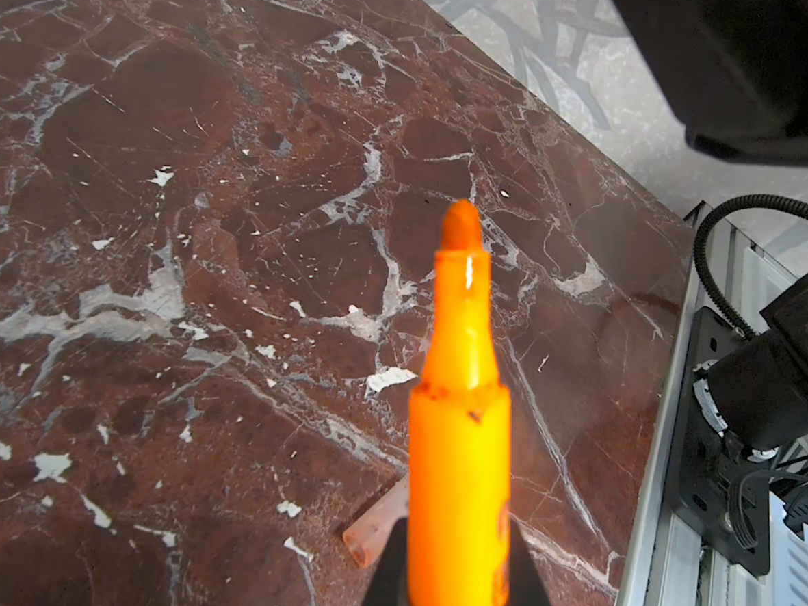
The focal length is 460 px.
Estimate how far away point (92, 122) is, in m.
0.247
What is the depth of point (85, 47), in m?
0.274
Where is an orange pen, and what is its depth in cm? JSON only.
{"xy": [459, 449], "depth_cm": 6.1}
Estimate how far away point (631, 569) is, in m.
0.239
